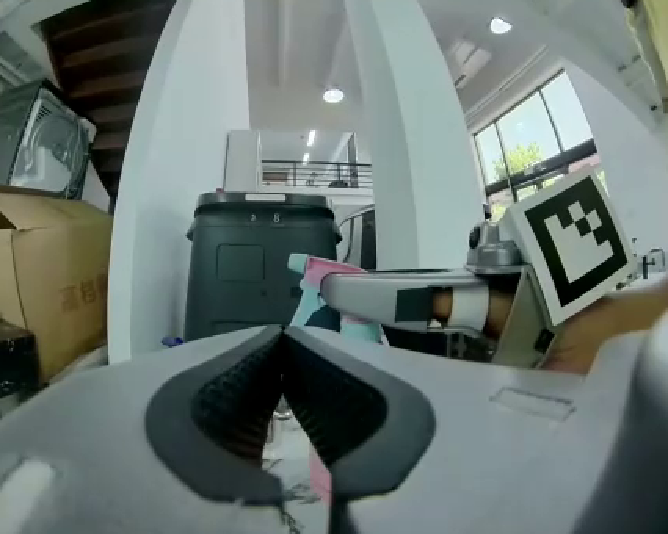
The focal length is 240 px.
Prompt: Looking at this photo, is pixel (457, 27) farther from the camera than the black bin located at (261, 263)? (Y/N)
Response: Y

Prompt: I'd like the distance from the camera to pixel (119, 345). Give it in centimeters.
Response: Pixel (119, 345) sits about 57.0 centimeters away.

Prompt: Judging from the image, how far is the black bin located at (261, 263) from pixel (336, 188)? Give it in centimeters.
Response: Estimated: 537.0 centimeters.

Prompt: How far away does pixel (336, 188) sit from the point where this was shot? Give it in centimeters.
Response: I'd say 574.3 centimeters.

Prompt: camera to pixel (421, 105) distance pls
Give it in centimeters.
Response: 53.4 centimeters or so.

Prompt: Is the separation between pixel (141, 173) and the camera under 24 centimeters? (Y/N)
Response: N

